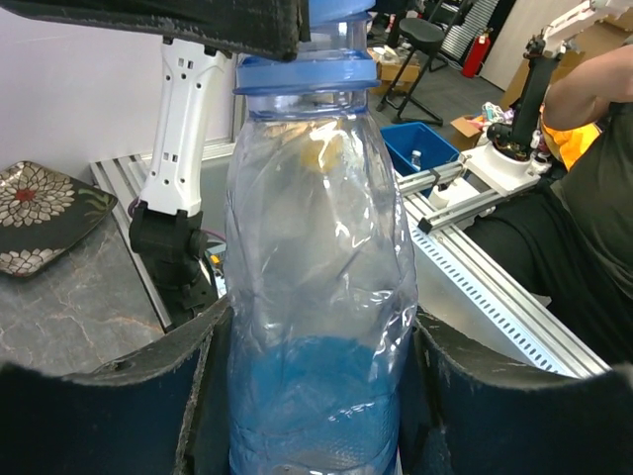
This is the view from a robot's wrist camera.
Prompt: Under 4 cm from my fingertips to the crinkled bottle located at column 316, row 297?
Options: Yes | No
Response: No

